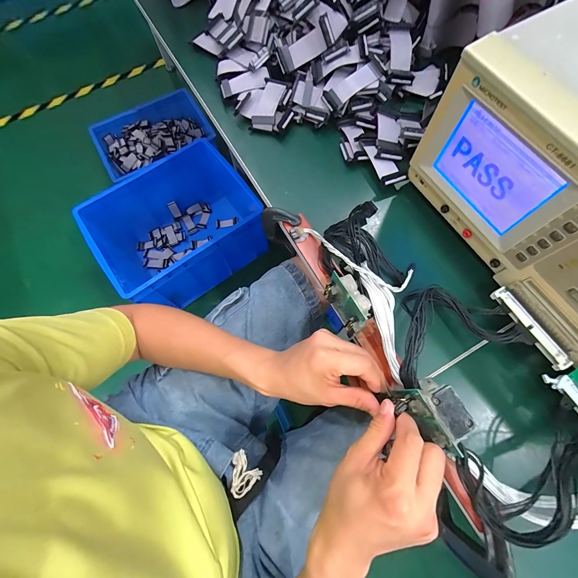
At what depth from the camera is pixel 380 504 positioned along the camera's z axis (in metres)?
0.220

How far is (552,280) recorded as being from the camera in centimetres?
29.7

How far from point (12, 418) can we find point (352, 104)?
0.534m

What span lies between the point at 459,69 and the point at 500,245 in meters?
0.189

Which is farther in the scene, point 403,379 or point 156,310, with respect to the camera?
point 156,310

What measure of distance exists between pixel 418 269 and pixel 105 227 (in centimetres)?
113.0

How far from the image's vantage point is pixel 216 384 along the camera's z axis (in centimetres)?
42.4

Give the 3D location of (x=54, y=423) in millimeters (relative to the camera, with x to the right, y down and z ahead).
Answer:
(-182, 104, 222)

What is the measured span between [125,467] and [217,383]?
0.179m

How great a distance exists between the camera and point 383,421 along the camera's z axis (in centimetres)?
27.1

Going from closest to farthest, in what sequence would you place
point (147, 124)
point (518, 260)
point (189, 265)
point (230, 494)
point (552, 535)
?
point (552, 535)
point (518, 260)
point (230, 494)
point (189, 265)
point (147, 124)

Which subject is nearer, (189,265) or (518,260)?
(518,260)

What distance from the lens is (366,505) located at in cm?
22.5

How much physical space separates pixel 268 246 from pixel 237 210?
0.279m

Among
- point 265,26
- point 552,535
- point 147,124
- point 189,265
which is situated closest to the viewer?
point 552,535

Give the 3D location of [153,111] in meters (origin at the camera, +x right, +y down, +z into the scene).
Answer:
(-0.657, -0.862, 1.392)

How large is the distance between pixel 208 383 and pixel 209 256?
2.097 feet

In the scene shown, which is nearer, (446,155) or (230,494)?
(446,155)

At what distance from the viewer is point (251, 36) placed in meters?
0.473

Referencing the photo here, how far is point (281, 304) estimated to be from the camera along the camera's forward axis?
444mm

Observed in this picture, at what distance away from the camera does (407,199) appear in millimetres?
425

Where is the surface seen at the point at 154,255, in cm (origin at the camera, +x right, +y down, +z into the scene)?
(-59.0, -14.5, 125.8)

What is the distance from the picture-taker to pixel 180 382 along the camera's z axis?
1.385ft
